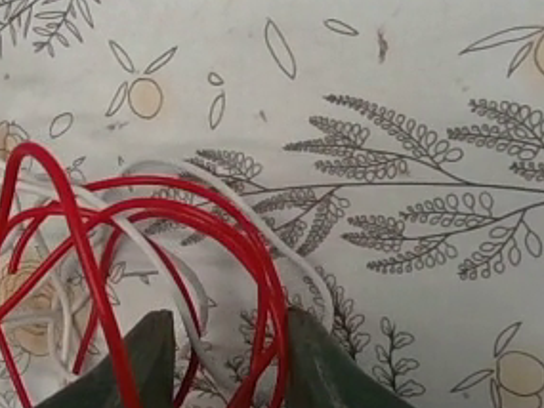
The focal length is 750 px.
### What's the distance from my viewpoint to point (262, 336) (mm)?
162 millimeters

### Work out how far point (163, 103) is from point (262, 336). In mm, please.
57 millimeters

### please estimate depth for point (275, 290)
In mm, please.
157 millimeters

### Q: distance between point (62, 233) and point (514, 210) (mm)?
107 millimeters

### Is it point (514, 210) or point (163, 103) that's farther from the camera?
point (163, 103)

